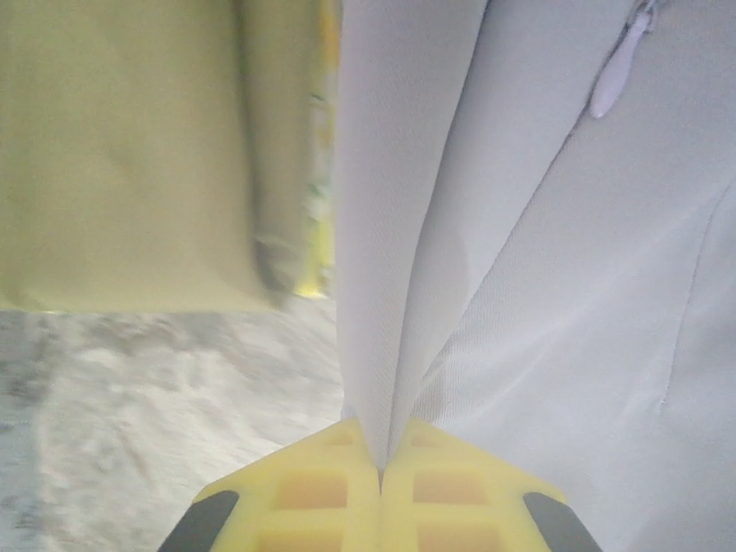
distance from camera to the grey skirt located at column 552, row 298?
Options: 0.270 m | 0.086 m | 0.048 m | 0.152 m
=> 0.152 m
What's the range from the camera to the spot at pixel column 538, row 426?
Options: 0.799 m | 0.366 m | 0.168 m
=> 0.168 m
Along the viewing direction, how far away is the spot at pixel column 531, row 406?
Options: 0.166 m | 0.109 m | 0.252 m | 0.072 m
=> 0.166 m
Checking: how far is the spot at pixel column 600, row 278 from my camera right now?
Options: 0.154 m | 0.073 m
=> 0.154 m
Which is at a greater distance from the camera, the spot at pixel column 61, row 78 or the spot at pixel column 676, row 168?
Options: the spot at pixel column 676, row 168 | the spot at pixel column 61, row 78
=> the spot at pixel column 61, row 78
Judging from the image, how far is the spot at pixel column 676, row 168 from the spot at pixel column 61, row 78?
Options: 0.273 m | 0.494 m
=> 0.273 m
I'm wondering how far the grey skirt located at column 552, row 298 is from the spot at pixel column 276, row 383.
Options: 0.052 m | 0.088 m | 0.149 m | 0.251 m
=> 0.149 m
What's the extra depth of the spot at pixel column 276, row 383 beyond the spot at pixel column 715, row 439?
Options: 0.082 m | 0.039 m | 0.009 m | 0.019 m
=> 0.082 m
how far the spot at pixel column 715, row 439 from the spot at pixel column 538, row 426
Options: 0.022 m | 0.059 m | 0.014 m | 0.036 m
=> 0.059 m
